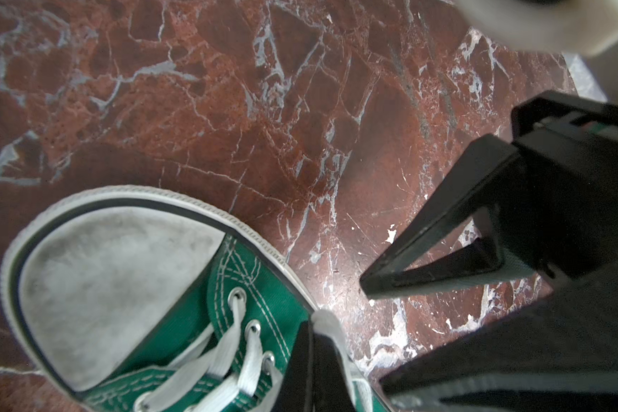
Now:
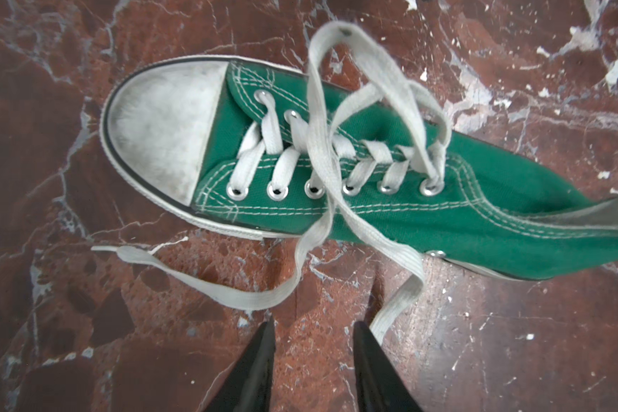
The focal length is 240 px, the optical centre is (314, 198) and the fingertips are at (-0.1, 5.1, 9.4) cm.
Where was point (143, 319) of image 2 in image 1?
out of view
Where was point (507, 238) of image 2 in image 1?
out of view
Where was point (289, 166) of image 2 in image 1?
[221, 401]
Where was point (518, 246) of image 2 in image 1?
out of view
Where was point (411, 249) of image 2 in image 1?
out of view
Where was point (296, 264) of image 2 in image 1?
out of view
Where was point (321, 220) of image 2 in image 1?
out of view
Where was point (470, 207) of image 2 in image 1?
out of view
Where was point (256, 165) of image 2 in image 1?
[188, 387]
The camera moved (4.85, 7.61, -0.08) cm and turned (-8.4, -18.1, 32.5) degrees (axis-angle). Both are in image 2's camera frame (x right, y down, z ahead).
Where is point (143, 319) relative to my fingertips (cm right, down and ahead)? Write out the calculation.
In image 1: out of view, so can't triangulate
Depth ~ 14.2 cm
Right of the camera ~ -10.2 cm
Down from the camera ~ 6.7 cm
From the fingertips = (right, down, depth) - fingertips = (-10.2, 6.7, 14.2) - (-0.1, 5.1, 9.4) = (-10.1, 1.6, 4.8) cm
Between the fingers? no
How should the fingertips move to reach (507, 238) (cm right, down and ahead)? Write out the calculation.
In image 1: out of view, so can't triangulate
Depth ~ 10.8 cm
Right of the camera = (x - centre x) * depth / focal length = (507 - 314) * 10.8 / 240 = 8.7 cm
Down from the camera = (y - centre y) * depth / focal length = (238 - 198) * 10.8 / 240 = 1.8 cm
From the fingertips = (right, down, depth) - fingertips = (8.7, 1.8, 10.8) - (-0.1, 5.1, 9.4) = (8.8, -3.3, 1.4) cm
Between the fingers? no
